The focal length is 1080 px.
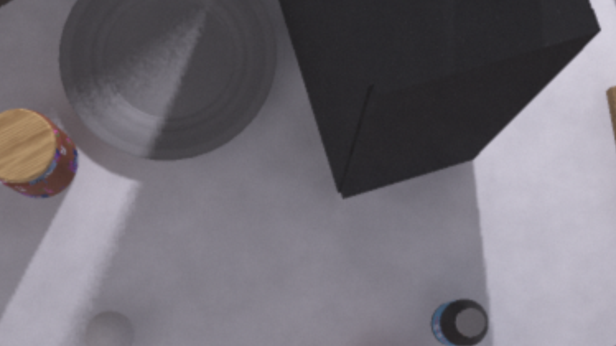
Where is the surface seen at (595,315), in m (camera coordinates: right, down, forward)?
(0.349, 0.173, 1.297)

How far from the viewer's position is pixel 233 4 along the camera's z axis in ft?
4.392

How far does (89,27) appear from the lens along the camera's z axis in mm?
1332

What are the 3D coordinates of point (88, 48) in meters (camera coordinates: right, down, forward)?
(-0.268, -0.152, 1.329)

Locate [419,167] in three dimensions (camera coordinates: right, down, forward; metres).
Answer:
(0.128, -0.007, 1.228)

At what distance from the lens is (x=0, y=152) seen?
3.918 ft

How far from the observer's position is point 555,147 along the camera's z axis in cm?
132.7

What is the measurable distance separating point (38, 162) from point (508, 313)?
0.574 m

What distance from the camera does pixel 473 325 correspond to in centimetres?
115.5

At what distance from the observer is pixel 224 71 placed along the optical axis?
1.333 metres

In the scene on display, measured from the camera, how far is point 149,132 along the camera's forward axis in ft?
4.311

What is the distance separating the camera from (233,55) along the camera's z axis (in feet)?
4.384

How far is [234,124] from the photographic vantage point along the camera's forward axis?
1311 millimetres
